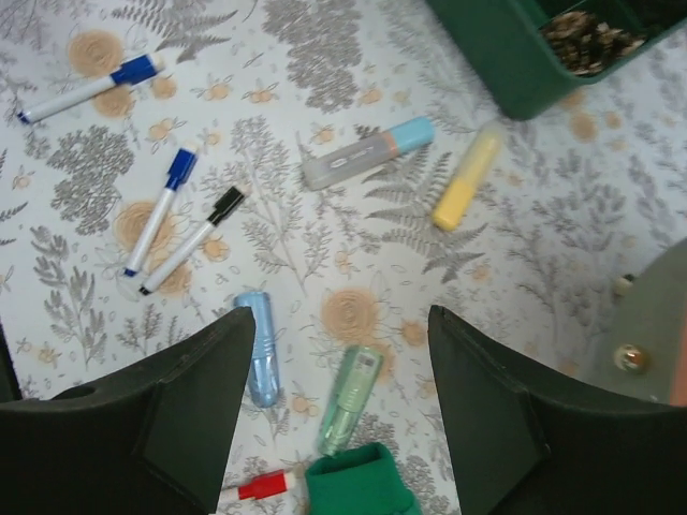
What does the green highlighter at (x=361, y=364) measure across in millimeters? Tell me briefly. -> Probably around 26 millimetres.
what's the real distance the green highlighter at (x=361, y=364) to the marker at (x=148, y=64)
Report lengths in millimeters. Tell me briefly. -> Roughly 285 millimetres.
Actual length of the green highlighter at (x=361, y=364), please. Report lengths in millimeters. Tell me briefly. -> My estimate is 84 millimetres.
